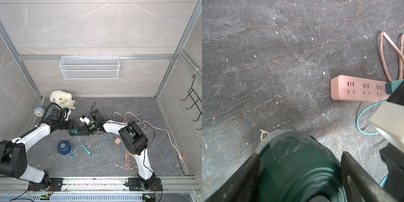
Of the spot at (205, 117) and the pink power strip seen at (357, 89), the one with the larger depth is the pink power strip seen at (357, 89).
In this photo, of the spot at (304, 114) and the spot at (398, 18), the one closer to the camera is the spot at (304, 114).
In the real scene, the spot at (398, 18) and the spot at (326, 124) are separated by 42.5 cm, point to point.
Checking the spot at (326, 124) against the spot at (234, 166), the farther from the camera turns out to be the spot at (326, 124).
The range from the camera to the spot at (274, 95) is 18.5 cm.
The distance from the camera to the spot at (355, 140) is 25.3 cm.
